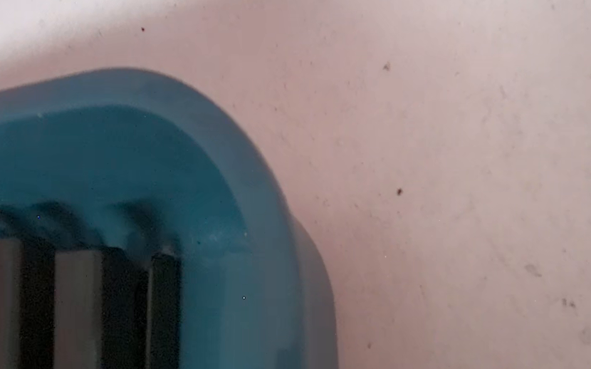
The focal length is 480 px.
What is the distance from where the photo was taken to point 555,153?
133mm

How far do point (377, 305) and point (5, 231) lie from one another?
0.456 feet

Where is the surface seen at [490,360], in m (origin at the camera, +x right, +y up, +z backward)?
(0.053, -0.046, -0.127)

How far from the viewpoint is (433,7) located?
155 mm

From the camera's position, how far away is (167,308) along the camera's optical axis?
0.157m

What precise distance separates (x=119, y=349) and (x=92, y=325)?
11 millimetres

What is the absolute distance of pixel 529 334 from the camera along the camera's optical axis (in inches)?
4.91

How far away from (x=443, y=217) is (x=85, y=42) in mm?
165

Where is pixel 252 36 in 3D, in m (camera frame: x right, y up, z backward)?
(-0.016, 0.048, -0.180)

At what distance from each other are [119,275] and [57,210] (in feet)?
0.122

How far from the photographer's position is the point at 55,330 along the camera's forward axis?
138 mm

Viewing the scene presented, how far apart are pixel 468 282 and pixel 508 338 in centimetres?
1.7

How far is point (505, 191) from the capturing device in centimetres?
13.5

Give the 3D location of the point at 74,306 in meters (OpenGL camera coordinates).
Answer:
(-0.066, -0.034, -0.138)

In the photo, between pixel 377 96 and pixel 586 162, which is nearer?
pixel 586 162

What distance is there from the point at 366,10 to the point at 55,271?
124 mm

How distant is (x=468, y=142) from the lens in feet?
0.466

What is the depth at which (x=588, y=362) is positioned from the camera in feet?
0.387

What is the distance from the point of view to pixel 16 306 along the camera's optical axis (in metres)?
0.145
